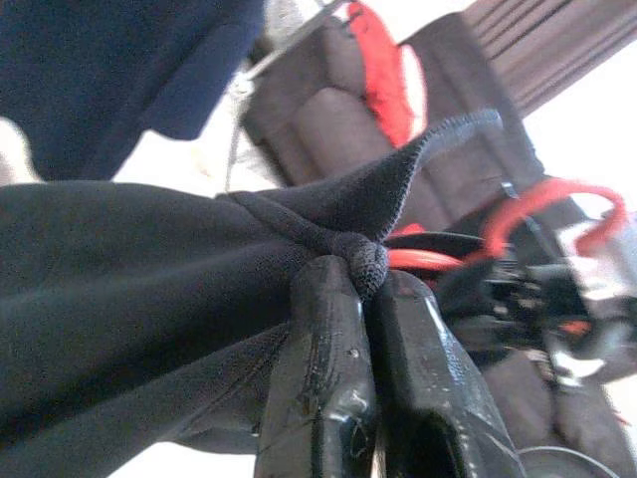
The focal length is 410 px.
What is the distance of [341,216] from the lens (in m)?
0.106

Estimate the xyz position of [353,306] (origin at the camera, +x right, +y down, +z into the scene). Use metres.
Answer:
(0.006, 0.011, 0.070)

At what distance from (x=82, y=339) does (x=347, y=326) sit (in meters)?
0.076

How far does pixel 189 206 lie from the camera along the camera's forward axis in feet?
0.428

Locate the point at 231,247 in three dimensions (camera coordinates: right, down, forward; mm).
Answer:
(-26, 2, 119)

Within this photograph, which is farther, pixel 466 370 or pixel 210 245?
pixel 210 245

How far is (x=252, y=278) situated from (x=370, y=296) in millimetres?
38

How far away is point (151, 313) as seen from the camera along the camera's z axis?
0.103 meters

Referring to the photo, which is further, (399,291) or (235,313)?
(235,313)

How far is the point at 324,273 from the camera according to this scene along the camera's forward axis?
79 mm

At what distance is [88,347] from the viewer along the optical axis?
102mm

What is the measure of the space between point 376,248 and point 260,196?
0.054 m

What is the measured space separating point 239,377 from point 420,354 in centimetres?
4.7

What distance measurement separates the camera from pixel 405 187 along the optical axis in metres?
0.094

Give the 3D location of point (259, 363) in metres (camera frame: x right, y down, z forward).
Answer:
(-0.014, 0.027, 0.090)

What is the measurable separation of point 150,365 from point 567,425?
108.9cm

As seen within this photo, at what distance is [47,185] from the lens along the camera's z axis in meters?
0.145

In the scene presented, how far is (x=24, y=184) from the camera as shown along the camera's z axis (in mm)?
143

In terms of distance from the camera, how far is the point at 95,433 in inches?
3.66

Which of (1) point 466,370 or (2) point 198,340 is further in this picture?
(2) point 198,340

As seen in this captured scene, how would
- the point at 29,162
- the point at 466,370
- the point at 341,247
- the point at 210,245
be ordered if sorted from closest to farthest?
the point at 466,370 → the point at 341,247 → the point at 210,245 → the point at 29,162

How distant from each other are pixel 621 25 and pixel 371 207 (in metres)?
1.752

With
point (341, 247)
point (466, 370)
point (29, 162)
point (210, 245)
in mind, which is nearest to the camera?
point (466, 370)
